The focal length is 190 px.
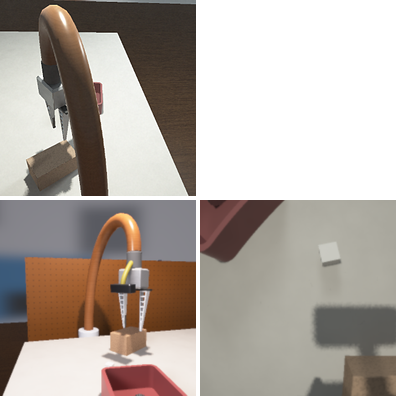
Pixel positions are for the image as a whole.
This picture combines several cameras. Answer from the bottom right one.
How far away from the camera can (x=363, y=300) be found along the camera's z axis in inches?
7.55

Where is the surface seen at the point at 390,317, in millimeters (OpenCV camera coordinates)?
(101, 21, 187)

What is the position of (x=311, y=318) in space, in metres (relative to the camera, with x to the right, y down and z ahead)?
(0.014, 0.022, 0.199)

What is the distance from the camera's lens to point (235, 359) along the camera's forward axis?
0.210 meters

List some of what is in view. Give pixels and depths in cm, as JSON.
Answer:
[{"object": "bin", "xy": [208, 217], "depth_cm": 22.0}, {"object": "block", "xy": [329, 253], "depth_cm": 18.0}]

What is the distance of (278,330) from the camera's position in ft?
0.668

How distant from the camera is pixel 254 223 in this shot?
0.652ft

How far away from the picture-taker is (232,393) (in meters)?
0.210

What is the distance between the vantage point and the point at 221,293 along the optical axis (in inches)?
8.47

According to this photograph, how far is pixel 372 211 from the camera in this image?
19.3cm

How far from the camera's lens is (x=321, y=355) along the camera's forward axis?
196 mm
